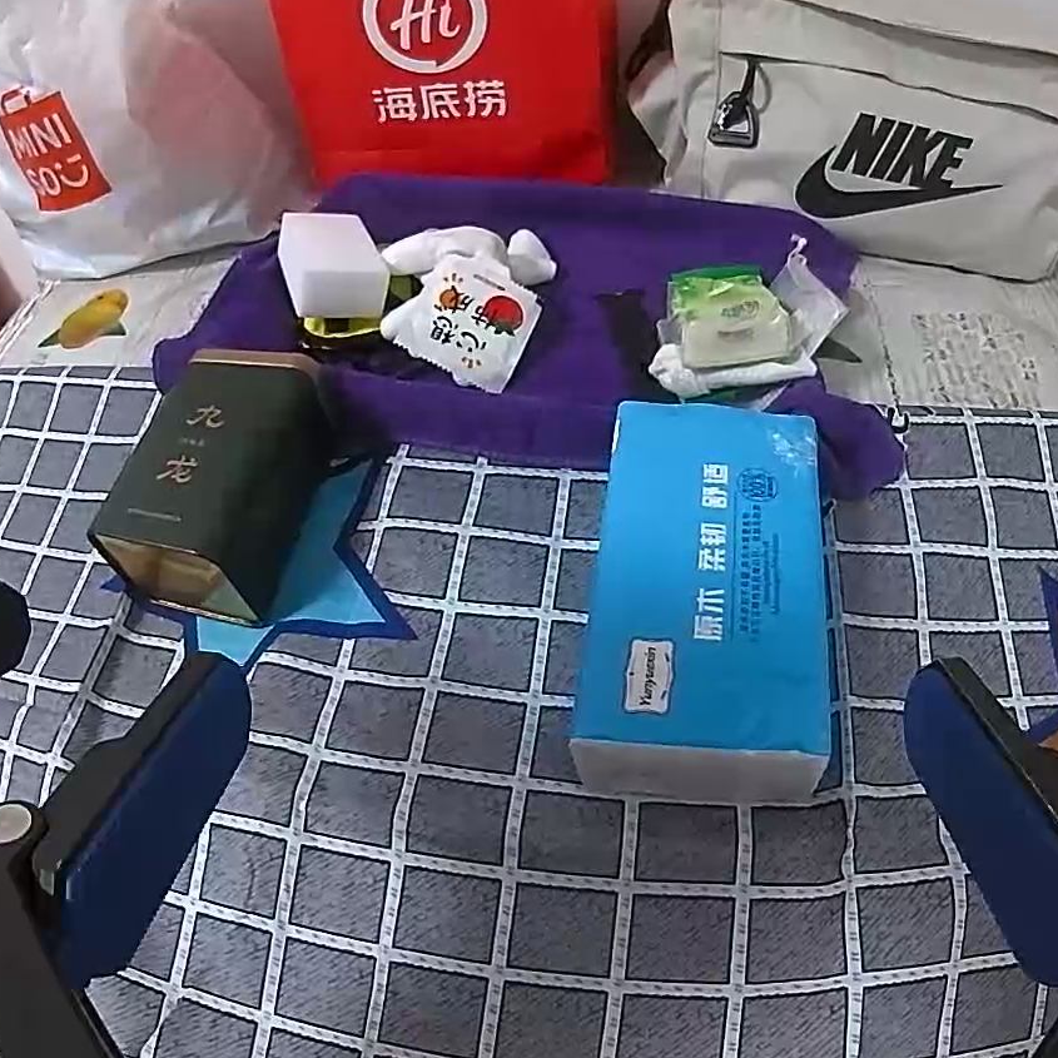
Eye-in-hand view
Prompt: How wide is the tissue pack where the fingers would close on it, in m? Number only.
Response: 0.087

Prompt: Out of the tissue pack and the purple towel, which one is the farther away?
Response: purple towel

